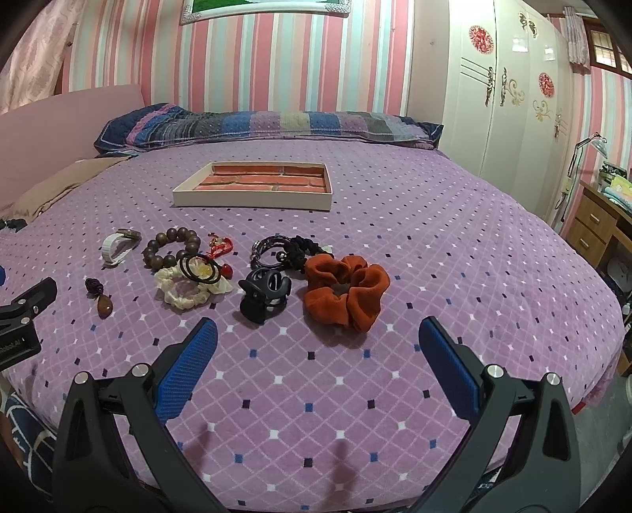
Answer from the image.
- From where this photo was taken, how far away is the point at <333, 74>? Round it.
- about 1.52 meters
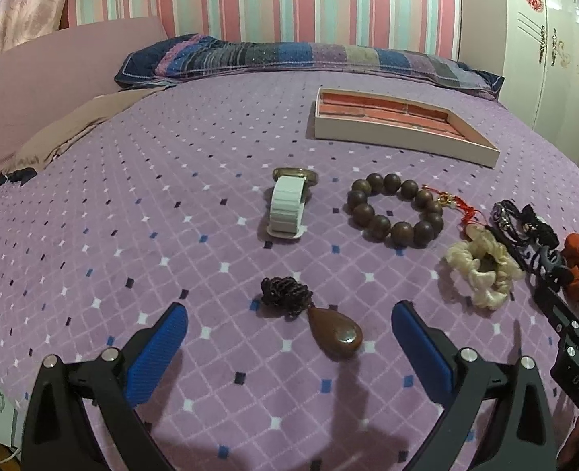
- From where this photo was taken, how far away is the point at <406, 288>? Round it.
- about 0.16 meters
